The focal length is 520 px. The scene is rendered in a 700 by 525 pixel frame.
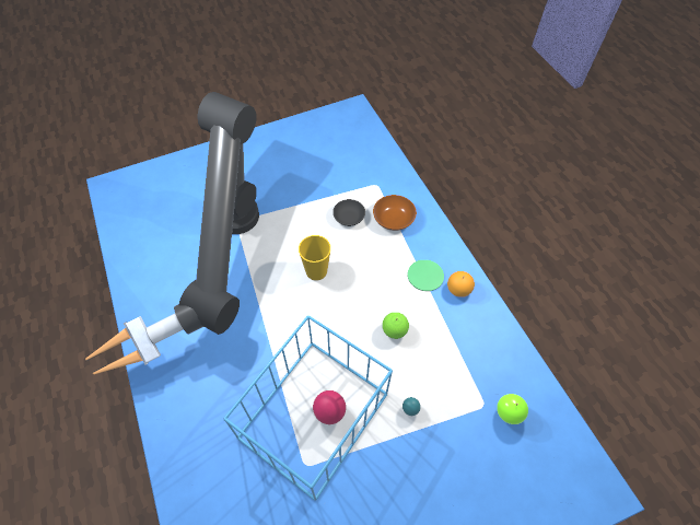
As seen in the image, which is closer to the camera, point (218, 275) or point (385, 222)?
point (218, 275)

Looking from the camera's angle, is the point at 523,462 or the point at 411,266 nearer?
the point at 523,462

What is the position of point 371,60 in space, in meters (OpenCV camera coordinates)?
(0.112, -1.079, 2.795)

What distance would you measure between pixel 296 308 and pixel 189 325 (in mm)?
280

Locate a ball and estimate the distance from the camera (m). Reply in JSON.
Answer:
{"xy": [329, 407], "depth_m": 1.103}

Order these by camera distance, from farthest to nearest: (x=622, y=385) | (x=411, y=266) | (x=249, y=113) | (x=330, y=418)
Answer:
1. (x=622, y=385)
2. (x=411, y=266)
3. (x=249, y=113)
4. (x=330, y=418)

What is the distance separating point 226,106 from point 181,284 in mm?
475

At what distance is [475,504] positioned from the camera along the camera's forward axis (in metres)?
1.075

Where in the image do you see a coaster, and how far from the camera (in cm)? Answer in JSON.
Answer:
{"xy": [426, 275], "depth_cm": 135.7}

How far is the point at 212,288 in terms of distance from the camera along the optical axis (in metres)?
1.142

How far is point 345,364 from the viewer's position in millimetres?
1221

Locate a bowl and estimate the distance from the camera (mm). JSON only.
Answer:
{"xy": [349, 212], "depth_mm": 1463}

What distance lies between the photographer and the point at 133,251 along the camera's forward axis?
4.571 feet

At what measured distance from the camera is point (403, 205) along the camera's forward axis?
146.4 centimetres

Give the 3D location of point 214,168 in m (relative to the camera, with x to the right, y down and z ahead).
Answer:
(-0.305, -0.211, 1.162)

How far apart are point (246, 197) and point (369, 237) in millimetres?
346

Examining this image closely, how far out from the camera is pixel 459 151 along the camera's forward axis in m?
2.445

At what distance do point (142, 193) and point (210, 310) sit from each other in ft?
1.895

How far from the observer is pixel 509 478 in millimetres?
1103

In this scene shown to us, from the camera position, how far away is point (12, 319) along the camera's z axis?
1.961 m
